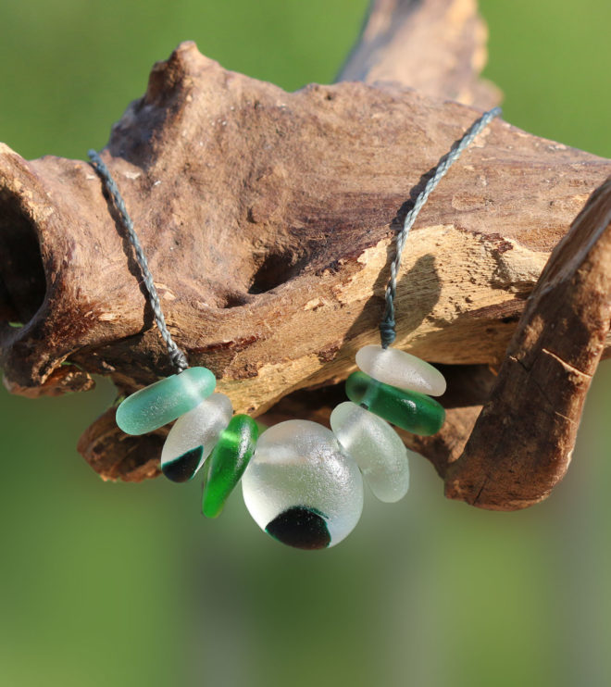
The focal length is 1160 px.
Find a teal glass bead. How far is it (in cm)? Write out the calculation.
Pixel: (165, 401)
Edges: (118, 424), (214, 376)
Size in pixels = sqrt((214 - 118)^2 + (424 - 376)^2) = 107 px
True size ≈ 1.9 cm
Distance from the camera = focal length * true size / size in pixels = 1160 * 1.9 / 107 = 20.6 cm
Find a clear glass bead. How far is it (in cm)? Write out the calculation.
Pixel: (303, 485)
Edges: (273, 426), (333, 545)
Size in pixels = sqrt((333 - 273)^2 + (545 - 426)^2) = 133 px
True size ≈ 2.3 cm
Distance from the camera = focal length * true size / size in pixels = 1160 * 2.3 / 133 = 20.1 cm
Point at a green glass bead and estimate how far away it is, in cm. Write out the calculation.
Pixel: (229, 462)
Edges: (206, 517), (247, 416)
Size in pixels = sqrt((247 - 206)^2 + (517 - 416)^2) = 109 px
True size ≈ 1.9 cm
Distance from the camera = focal length * true size / size in pixels = 1160 * 1.9 / 109 = 20.2 cm
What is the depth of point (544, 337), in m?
0.189
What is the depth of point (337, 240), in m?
0.208
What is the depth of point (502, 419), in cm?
19.8
